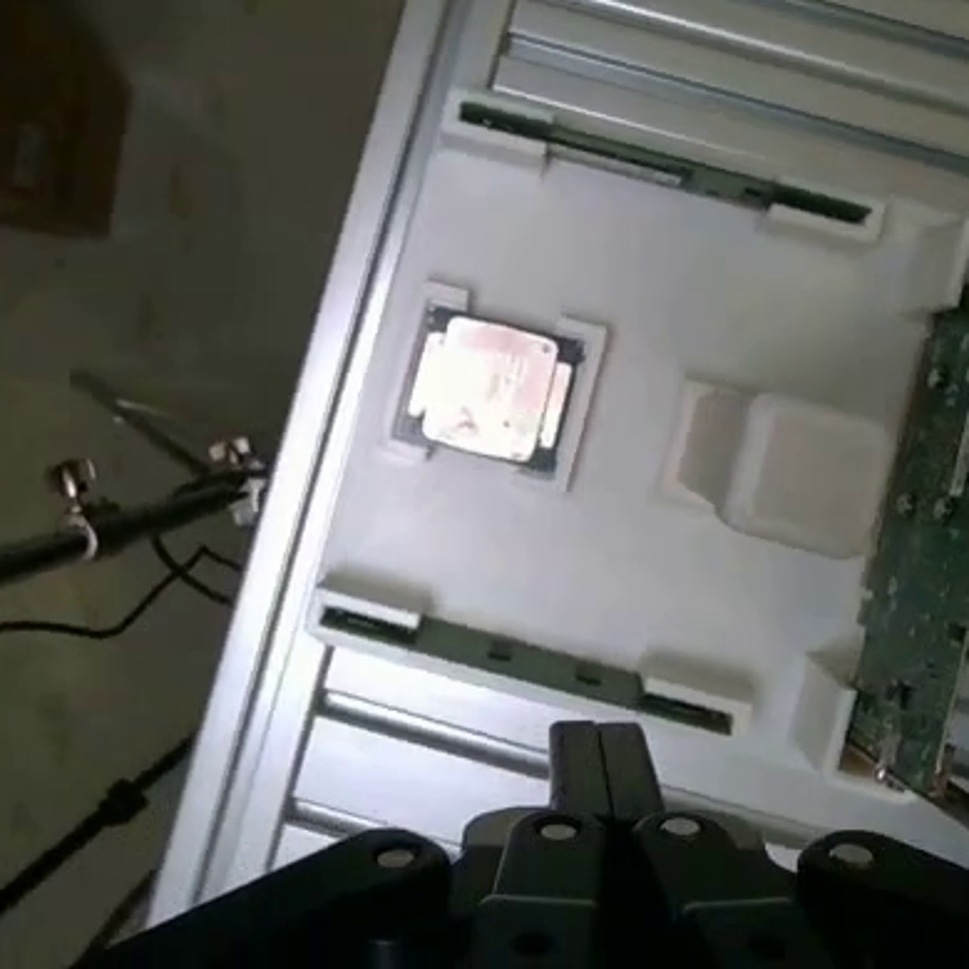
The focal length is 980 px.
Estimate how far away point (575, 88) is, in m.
0.34
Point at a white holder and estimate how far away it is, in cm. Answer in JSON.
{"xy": [776, 311], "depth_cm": 32.9}
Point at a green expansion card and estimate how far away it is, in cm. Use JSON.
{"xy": [952, 508], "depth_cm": 27.4}
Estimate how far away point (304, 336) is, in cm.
118.3
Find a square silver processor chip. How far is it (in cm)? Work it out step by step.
Location: (490, 386)
Opposite edges: (416, 367), (569, 408)
Size in pixels = sqrt((569 - 416)^2 + (408 - 367)^2) = 158 px
Actual size ≈ 5.2 cm
Depth = focal length * actual size / size in pixels = 980 * 5.2 / 158 = 32.3 cm
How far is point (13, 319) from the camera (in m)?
1.22
